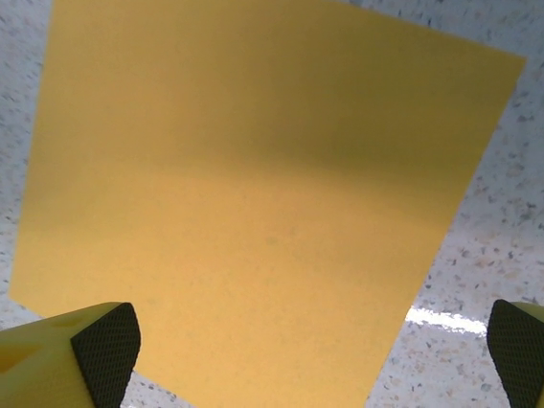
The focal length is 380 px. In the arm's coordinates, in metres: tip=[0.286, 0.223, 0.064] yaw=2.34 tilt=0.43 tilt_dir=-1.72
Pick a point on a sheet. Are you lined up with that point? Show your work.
Sheet: pixel (249, 188)
Going straight down, the gripper lands at: (350, 253)
Gap right in the image ≈ -0.041 m
Gap up in the image ≈ 0.025 m
Image right, in the arm's axes = (cos(yaw), sin(yaw)) = (cos(2.34), sin(2.34)) = (-0.696, 0.718)
Image up, in the arm's axes = (-sin(yaw), cos(yaw)) = (-0.718, -0.696)
Move = gap right * image right + gap up * image up = -0.041 * (-0.696, 0.718) + 0.025 * (-0.718, -0.696) = (0.011, -0.047) m
Goal = tip + move = (0.286, 0.223) + (0.011, -0.047) = (0.297, 0.176) m
Length of the move = sqrt(0.011^2 + (-0.047)^2) = 0.048 m
Lined up (within 0.02 m)? 0.048 >= 0.02, so no
